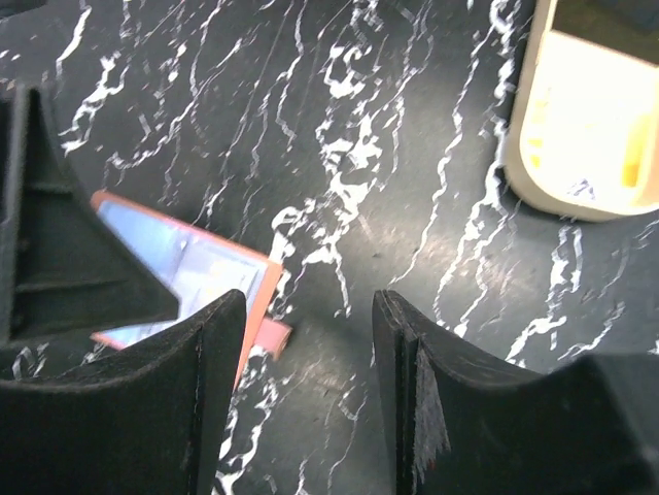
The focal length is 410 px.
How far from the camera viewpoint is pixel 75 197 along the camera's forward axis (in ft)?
0.533

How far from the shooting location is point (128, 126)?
319 mm

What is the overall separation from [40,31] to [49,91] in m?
0.053

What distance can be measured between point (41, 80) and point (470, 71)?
1.124 ft

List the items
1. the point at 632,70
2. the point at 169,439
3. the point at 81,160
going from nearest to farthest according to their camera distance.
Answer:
the point at 169,439
the point at 632,70
the point at 81,160

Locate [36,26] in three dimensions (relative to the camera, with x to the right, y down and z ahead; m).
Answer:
(-0.244, -0.187, 0.334)

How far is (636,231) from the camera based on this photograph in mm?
279

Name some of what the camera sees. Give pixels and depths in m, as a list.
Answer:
- oval wooden tray (583, 113): 0.285 m
- holder (196, 264): 0.297 m

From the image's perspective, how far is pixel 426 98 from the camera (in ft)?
0.985

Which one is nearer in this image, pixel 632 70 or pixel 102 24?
pixel 632 70

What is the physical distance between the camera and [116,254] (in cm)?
18.3

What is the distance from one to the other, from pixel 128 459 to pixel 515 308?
272 mm

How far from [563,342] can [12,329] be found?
31.2 cm

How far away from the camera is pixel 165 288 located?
20.3 centimetres

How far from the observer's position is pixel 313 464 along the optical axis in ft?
0.936

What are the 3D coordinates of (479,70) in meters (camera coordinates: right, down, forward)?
(0.111, -0.134, 0.299)

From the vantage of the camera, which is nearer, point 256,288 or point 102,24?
point 256,288

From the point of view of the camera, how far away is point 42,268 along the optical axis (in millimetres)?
163
